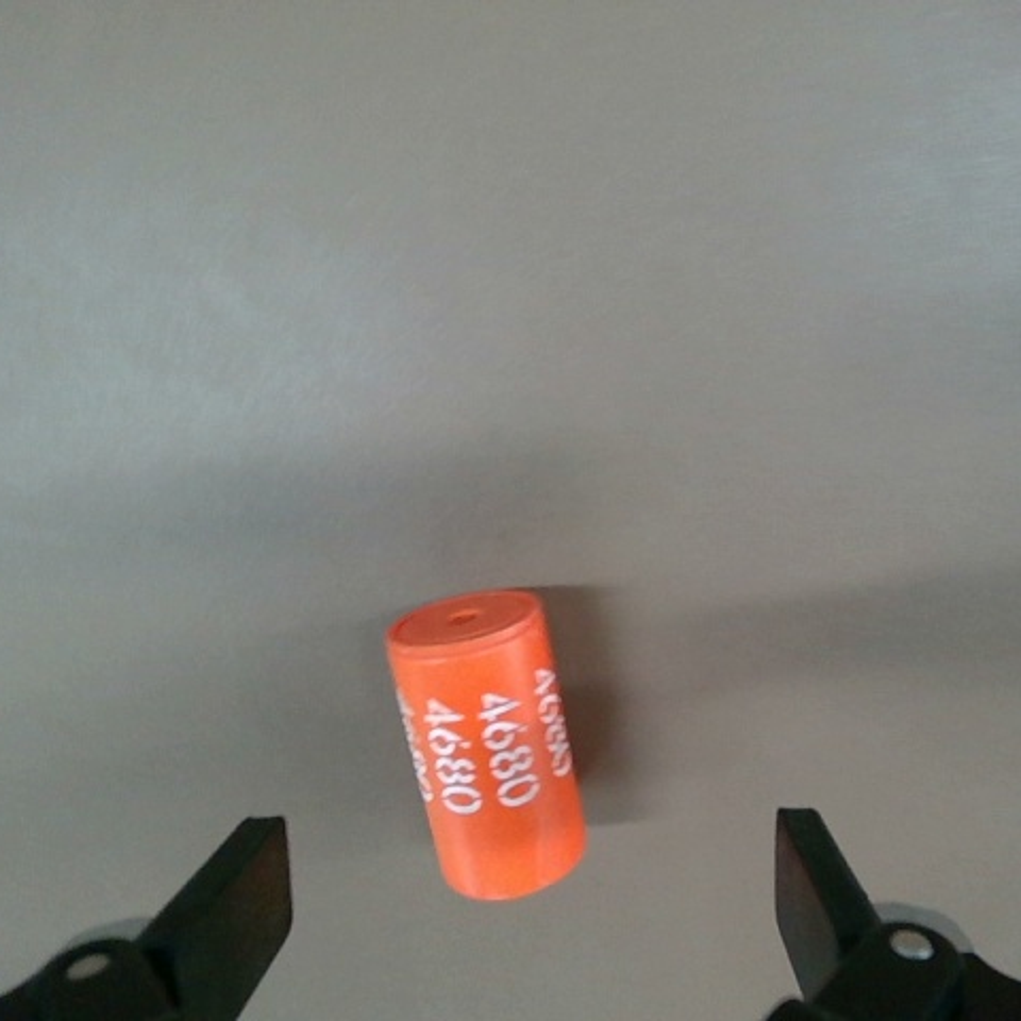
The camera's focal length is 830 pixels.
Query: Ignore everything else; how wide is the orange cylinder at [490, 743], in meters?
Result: 0.044 m
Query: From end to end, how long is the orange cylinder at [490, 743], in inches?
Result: 3.5 in
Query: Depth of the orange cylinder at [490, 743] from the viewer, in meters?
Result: 0.223 m
